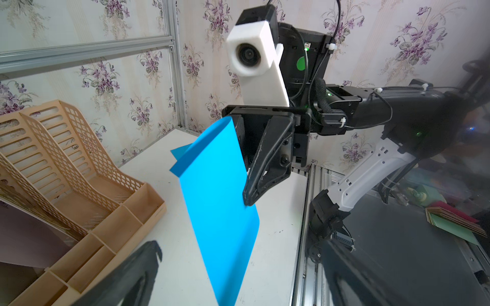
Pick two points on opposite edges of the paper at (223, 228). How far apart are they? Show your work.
Actual span ≈ 10.0 cm
Edges: (199, 137), (240, 288)
Span in pixels = sqrt((240 - 199)^2 + (288 - 137)^2) = 156 px
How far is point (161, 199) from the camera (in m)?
0.528
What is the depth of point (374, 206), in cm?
67.2
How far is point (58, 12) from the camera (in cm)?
43.9
